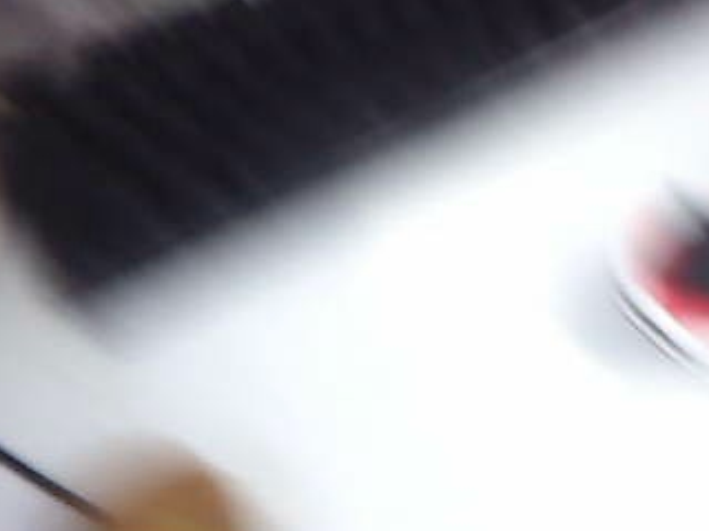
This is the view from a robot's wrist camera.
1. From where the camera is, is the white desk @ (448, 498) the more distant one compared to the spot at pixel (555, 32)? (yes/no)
No
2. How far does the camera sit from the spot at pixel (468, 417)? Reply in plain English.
The spot at pixel (468, 417) sits about 36.1 cm away.
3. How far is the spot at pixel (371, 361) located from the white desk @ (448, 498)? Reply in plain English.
Roughly 6.0 cm.
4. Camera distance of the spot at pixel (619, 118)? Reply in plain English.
About 43.7 cm.
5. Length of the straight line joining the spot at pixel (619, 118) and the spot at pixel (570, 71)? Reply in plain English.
Approximately 3.1 cm.
